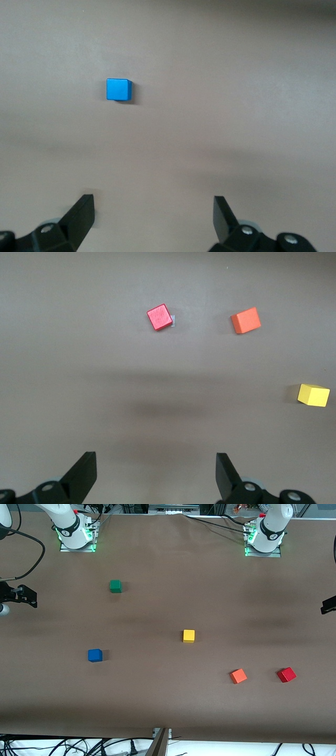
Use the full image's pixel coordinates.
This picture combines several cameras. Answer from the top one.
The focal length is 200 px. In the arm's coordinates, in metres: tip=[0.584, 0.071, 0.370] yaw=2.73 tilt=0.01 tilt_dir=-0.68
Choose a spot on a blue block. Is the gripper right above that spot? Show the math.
Blue block: pixel (118, 89)
Going straight down, the gripper lands at: (165, 133)
Error right in the image ≈ -0.108 m
Error up in the image ≈ 0.112 m
Image right, in the arm's axes = (cos(yaw), sin(yaw)) = (cos(2.73), sin(2.73)) = (-0.916, 0.400)
Image up, in the arm's axes = (-sin(yaw), cos(yaw)) = (-0.400, -0.916)
Move = error right × image right + error up × image up = -0.108 × (-0.916, 0.400) + 0.112 × (-0.400, -0.916) = (0.054, -0.146) m
Target = tip + move = (0.584, 0.071) + (0.054, -0.146) = (0.638, -0.075) m
Length of the move = √(0.054² + (-0.146)²) = 0.156 m
Lined up (within 0.02 m)? 0.156 ≥ 0.02, so no
